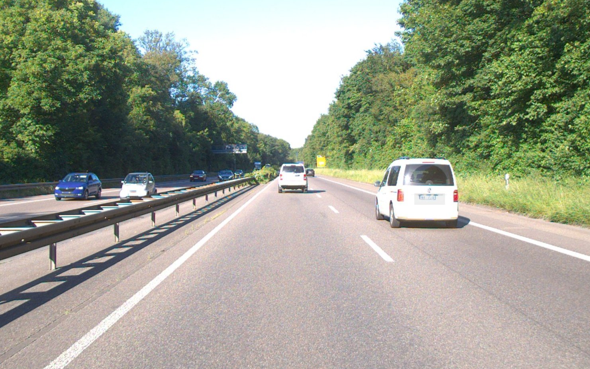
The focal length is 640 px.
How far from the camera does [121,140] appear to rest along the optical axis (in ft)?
212

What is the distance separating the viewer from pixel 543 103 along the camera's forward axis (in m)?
27.5

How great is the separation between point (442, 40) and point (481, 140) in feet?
20.0

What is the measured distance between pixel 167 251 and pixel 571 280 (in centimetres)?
694

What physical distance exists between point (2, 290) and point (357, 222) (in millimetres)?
11419

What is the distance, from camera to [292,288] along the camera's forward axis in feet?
28.1

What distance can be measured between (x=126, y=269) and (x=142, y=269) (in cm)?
26

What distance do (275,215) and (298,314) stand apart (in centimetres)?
1425

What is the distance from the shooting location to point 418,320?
6.70 meters

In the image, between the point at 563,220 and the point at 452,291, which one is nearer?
the point at 452,291

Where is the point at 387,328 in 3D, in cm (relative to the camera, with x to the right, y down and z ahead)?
(91, 135, 636)

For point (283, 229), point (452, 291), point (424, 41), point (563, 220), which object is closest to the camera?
point (452, 291)

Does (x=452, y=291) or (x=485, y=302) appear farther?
(x=452, y=291)

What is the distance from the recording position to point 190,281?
29.0 ft

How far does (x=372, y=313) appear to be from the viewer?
6986 millimetres

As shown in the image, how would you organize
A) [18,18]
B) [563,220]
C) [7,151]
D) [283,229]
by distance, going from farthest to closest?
[18,18]
[7,151]
[563,220]
[283,229]

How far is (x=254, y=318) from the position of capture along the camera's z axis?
6783 millimetres

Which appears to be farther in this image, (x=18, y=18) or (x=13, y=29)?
(x=18, y=18)

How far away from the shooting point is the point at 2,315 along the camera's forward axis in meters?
7.22

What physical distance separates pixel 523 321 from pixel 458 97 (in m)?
32.3

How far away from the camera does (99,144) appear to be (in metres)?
60.7

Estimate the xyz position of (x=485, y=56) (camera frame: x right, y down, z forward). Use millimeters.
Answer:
(10631, -6779, 35513)

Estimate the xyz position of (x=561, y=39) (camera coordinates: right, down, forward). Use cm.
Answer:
(1132, -586, 2694)
